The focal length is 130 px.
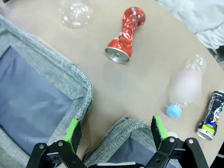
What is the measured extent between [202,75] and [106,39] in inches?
11.11

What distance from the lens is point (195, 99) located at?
0.293m

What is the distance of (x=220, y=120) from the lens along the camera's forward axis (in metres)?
0.301

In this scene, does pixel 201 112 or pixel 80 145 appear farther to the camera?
pixel 201 112

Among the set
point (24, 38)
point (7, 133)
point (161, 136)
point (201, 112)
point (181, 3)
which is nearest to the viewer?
point (161, 136)

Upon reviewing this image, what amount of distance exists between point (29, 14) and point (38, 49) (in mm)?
193

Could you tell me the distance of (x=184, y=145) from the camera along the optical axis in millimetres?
84

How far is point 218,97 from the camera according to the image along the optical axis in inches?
10.32

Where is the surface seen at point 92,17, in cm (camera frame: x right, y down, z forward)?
(-4.8, -16.2, 28.6)

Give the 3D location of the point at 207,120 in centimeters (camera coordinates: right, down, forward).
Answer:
(24.2, 9.2, 25.8)

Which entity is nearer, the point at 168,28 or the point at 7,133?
the point at 7,133

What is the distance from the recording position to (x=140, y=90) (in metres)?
0.275

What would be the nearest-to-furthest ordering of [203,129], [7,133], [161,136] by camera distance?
[161,136] → [7,133] → [203,129]

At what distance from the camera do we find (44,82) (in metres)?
0.241

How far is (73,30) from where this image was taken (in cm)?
27.5

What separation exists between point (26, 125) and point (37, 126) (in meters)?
0.026

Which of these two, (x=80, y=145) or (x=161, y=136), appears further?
(x=80, y=145)

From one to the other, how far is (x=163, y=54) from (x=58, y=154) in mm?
298

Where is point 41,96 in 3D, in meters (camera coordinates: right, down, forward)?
(-0.144, 0.025, 0.236)

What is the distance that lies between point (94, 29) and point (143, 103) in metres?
0.200

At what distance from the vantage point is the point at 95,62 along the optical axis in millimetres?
270

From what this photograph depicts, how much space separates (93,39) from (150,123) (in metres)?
0.224

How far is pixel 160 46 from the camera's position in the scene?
0.981 ft
